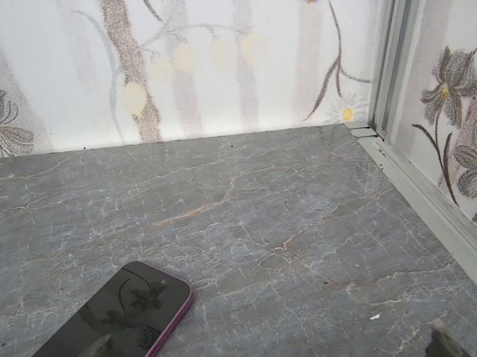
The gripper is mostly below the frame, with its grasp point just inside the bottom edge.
Euclidean distance, fingertips → the phone seen at (141, 304)? I need it in cm.

17.4 centimetres.

